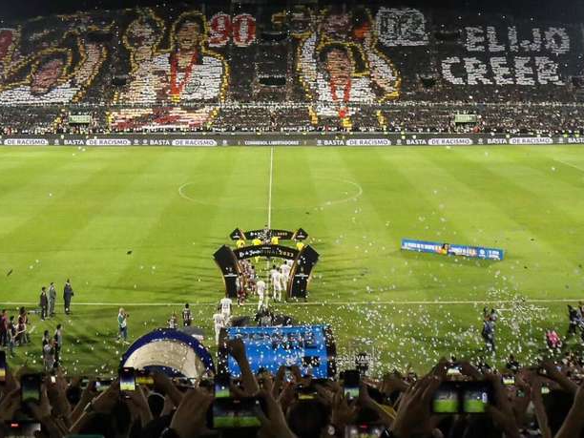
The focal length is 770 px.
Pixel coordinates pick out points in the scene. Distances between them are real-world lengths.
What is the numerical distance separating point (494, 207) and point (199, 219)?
1601cm

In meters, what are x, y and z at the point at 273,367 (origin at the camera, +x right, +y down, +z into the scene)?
(-0.41, 3.24, 16.85)

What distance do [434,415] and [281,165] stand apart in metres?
52.3

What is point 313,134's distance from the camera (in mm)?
75632

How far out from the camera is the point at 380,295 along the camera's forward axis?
1105 inches

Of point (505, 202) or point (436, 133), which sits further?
point (436, 133)

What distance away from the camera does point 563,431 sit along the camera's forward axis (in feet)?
20.8

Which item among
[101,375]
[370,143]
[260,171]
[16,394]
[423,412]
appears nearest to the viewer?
[423,412]

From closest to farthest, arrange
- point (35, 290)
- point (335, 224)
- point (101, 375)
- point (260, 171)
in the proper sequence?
point (101, 375)
point (35, 290)
point (335, 224)
point (260, 171)

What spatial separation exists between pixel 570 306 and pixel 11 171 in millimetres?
43402

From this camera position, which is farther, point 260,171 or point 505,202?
point 260,171

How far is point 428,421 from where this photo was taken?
6.59 meters

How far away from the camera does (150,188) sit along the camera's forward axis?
4849 cm

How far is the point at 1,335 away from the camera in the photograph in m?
23.1

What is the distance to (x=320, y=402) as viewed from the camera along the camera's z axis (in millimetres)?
7700

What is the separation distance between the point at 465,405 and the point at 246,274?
72.6ft

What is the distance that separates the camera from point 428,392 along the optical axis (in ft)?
21.7

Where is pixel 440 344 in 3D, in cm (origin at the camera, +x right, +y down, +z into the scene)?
(447, 377, 2344)

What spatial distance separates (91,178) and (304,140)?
82.4ft

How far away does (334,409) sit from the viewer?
25.6ft

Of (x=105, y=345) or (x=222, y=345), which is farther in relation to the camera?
(x=105, y=345)

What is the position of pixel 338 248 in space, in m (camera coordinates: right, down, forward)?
(2.04, 1.30, 34.12)

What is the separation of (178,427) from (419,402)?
200 cm
